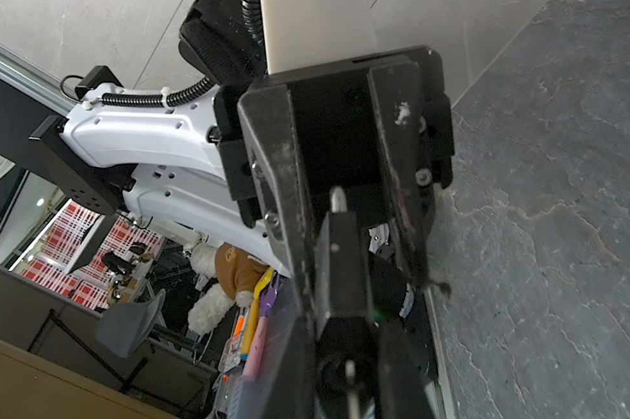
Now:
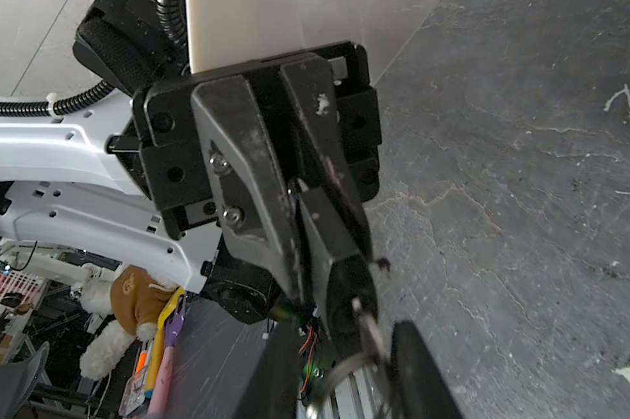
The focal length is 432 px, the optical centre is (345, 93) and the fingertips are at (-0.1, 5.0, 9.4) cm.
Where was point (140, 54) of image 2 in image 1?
[232, 52]
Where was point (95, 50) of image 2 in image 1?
[194, 49]
